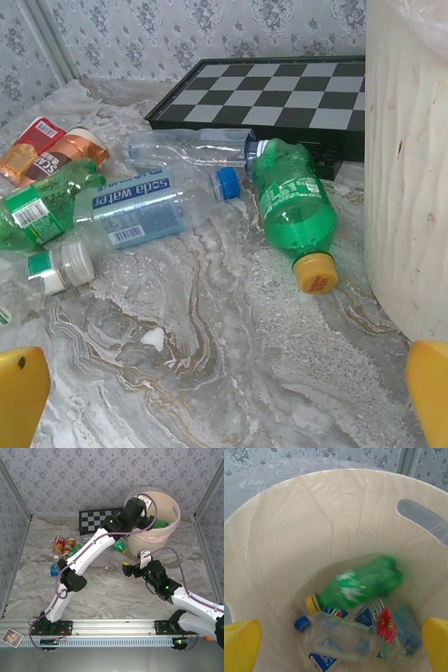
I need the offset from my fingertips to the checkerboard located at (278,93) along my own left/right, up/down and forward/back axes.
right: 7.0 cm, then up: 2.5 cm, then forward: 41.6 cm
